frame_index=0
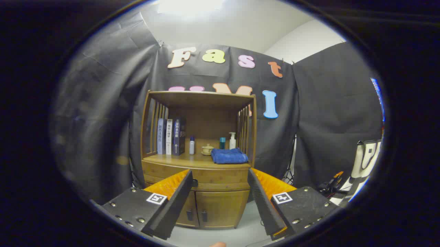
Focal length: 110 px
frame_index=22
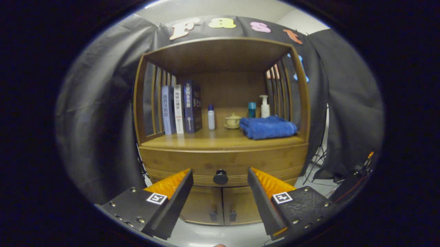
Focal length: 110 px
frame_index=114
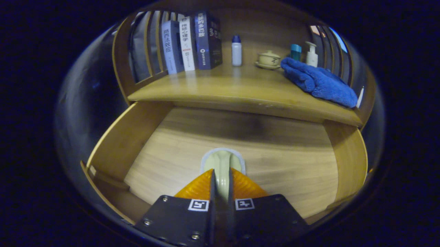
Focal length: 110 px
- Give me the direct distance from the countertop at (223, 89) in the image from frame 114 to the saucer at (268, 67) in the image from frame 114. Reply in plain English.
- roughly 9.4 inches
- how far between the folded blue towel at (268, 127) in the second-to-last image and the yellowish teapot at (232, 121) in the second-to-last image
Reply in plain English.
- About 8.6 inches apart.
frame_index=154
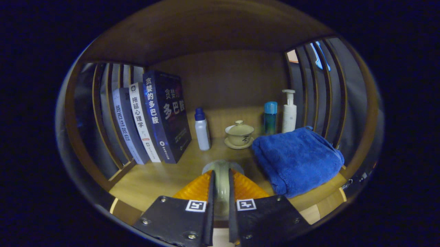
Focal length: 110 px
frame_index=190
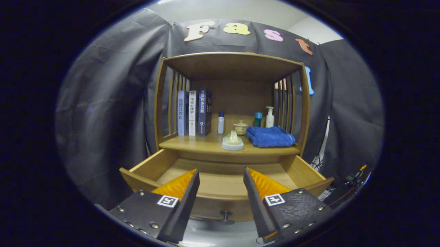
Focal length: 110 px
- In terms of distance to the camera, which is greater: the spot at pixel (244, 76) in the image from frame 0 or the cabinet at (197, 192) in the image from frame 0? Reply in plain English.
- The spot at pixel (244, 76) in the image from frame 0, it's more distant.
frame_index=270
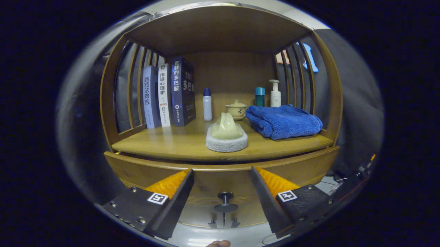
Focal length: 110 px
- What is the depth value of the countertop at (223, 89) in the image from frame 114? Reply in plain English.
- 6.1 inches from the camera.
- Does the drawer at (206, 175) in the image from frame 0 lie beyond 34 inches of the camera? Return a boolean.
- False
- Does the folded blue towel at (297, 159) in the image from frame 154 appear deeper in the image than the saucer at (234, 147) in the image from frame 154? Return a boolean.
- False
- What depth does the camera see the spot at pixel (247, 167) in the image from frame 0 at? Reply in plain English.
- I'd estimate 18.8 inches.
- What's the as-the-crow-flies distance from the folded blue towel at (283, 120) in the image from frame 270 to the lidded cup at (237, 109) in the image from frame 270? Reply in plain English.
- It comes to 8.0 inches.
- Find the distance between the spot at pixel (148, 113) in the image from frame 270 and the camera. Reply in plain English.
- I'd estimate 12.4 inches.
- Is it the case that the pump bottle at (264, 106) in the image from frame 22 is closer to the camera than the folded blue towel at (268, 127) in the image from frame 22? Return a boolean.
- False
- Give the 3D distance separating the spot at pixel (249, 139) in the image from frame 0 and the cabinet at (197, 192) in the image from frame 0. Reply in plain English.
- They're about 16.6 inches apart.
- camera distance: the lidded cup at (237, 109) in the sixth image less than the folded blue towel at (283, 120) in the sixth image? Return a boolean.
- False
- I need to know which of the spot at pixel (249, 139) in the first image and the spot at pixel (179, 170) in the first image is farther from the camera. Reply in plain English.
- My answer is the spot at pixel (249, 139) in the first image.
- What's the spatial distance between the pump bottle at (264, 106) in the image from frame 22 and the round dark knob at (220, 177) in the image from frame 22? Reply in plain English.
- Estimated: 17.4 inches.
